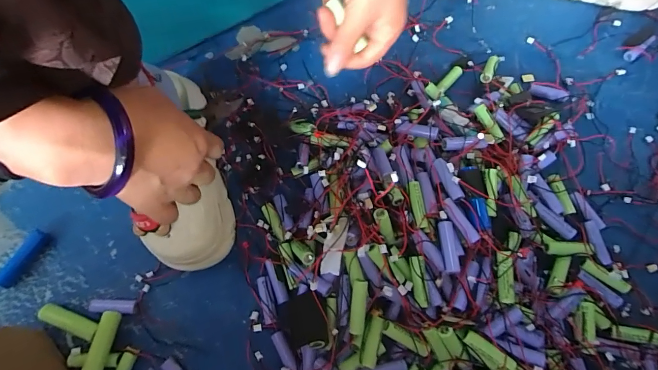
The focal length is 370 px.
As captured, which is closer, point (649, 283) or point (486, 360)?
point (486, 360)

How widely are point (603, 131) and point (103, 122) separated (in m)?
0.533

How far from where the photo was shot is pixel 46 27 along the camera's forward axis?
149mm

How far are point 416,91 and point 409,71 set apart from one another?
32 millimetres

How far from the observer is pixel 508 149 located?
0.428m

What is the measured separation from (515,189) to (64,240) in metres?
0.515

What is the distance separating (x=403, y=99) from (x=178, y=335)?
39.2 centimetres

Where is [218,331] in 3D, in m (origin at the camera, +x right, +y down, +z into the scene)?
(-0.118, 0.157, 0.392)

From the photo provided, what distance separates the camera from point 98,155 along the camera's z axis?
0.219 meters

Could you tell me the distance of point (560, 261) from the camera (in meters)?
0.393

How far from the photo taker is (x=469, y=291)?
1.167 ft

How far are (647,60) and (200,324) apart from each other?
66.9 cm

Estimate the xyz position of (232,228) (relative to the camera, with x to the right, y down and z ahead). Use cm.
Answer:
(-10.7, 4.8, 40.6)

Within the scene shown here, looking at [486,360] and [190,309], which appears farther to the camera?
[190,309]

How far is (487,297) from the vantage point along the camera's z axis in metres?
0.368

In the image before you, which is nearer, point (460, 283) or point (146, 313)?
point (460, 283)

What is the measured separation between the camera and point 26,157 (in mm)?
207

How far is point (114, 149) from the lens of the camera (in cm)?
22.1

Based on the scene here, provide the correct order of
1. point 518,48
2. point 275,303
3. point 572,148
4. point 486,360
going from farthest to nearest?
point 518,48, point 572,148, point 275,303, point 486,360

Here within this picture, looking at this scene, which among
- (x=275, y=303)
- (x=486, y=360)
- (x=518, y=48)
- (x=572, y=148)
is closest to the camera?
(x=486, y=360)

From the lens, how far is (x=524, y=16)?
53.7cm

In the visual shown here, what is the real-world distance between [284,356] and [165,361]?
0.120 meters

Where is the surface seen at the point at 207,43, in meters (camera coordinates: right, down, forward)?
(-0.173, -0.202, 0.523)
